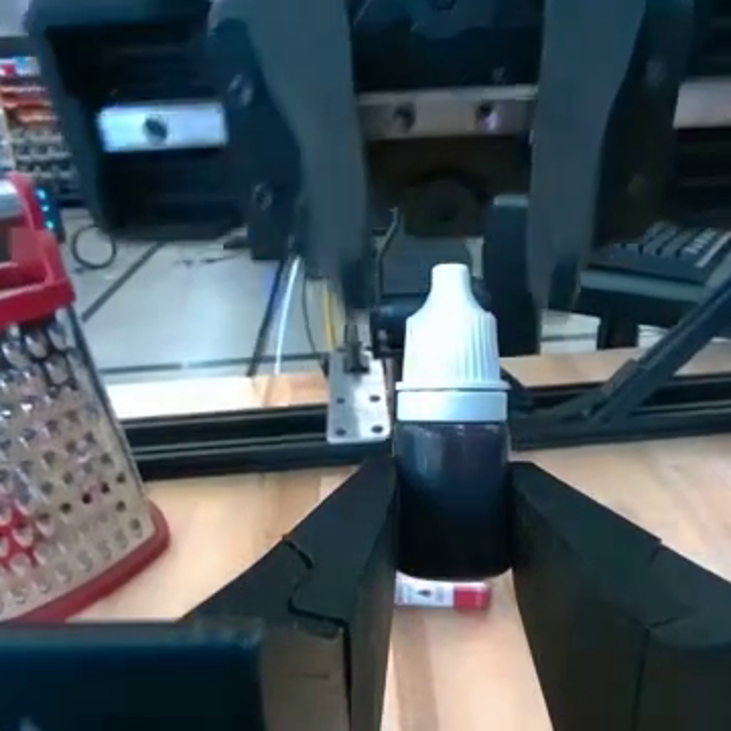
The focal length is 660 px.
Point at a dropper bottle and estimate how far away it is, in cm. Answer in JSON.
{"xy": [451, 392], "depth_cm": 9.8}
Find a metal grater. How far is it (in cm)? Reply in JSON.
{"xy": [31, 518], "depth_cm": 37.0}
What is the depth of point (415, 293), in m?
0.47
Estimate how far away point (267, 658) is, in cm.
3.6
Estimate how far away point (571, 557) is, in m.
0.07
